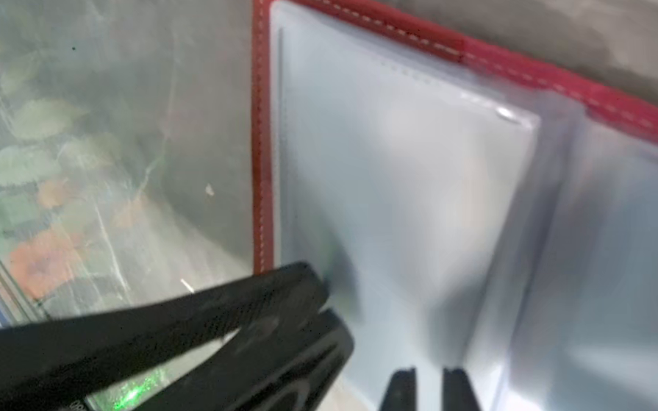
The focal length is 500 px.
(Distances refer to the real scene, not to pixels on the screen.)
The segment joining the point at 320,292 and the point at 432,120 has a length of 5.9cm.
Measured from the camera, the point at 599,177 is 7.4cm away.
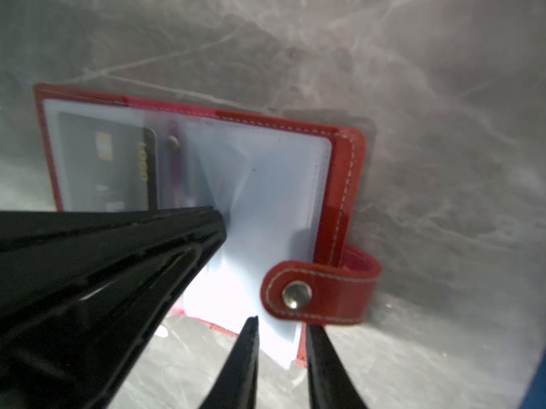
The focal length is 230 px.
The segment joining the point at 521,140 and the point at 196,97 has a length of 11.1cm.
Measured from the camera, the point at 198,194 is 10.3cm away.
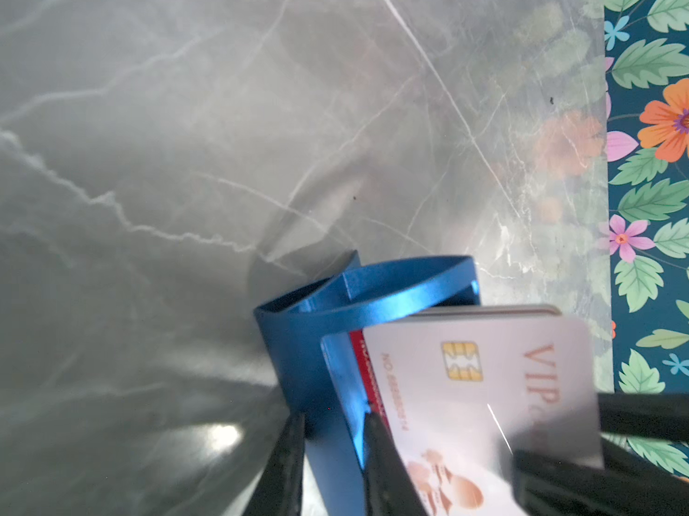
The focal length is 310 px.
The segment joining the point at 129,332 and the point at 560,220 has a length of 29.4cm.
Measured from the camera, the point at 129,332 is 6.9cm away.
